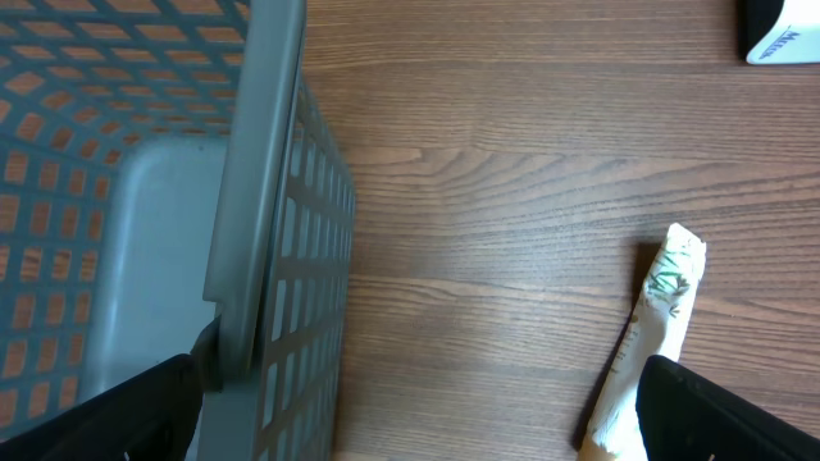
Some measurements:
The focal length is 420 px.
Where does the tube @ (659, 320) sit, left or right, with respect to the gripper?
right

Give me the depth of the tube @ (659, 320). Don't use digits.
thirteen inches

